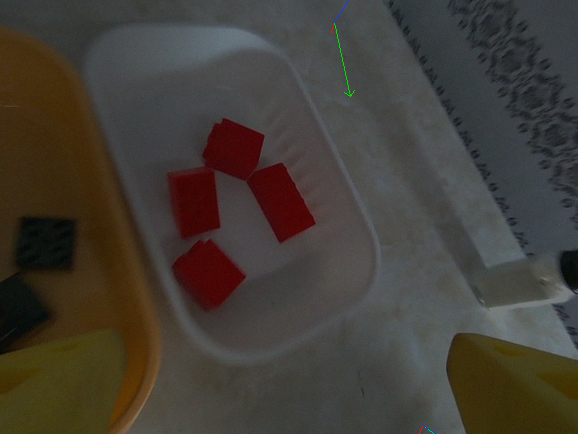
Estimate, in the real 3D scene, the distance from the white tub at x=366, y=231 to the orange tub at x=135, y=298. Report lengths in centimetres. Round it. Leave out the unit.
17
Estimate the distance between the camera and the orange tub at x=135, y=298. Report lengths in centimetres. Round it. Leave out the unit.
19
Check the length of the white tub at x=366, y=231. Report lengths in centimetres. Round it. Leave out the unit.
24
